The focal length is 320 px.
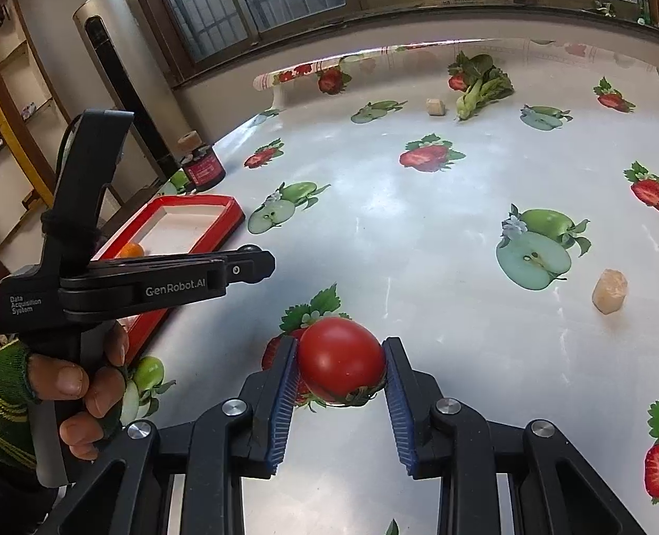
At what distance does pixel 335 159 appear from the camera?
396 millimetres

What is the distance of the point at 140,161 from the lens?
6.336ft

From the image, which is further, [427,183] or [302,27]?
[302,27]

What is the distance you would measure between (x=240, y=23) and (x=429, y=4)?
46.79 inches

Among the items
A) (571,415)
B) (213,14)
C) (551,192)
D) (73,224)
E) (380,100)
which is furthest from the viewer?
(213,14)

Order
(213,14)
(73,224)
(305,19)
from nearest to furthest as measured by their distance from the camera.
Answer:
1. (73,224)
2. (305,19)
3. (213,14)

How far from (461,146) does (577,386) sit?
11.38 inches

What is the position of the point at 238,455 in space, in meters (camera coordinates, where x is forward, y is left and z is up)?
(0.063, 0.021, -0.043)

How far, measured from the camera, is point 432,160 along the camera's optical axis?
12.93 inches

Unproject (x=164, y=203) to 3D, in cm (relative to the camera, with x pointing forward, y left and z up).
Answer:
(44.6, 25.4, 9.8)

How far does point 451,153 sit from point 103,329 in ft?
1.173

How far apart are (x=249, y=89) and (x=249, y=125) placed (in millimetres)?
1273

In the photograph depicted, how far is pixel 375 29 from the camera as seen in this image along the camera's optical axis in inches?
41.71

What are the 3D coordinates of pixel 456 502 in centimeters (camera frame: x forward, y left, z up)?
(4.4, -2.3, -4.3)

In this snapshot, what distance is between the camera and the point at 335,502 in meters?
0.142

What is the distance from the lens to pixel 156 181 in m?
2.016

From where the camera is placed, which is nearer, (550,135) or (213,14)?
(550,135)

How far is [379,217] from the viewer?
0.951 ft

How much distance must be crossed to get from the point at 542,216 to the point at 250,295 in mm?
262

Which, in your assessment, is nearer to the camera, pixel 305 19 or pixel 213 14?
pixel 305 19

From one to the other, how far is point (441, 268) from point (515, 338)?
7.8cm

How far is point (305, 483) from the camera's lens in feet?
0.508

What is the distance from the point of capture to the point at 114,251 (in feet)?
1.306
